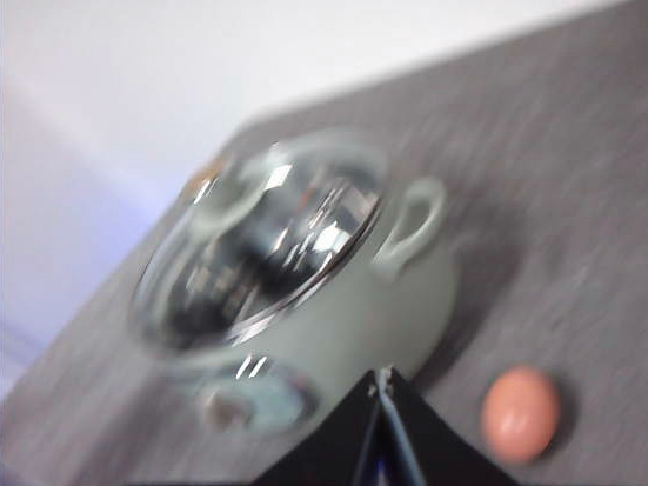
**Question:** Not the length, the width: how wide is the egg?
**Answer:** 4.8 cm

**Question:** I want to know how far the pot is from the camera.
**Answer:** 33.6 cm

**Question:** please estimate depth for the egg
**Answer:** 31.4 cm

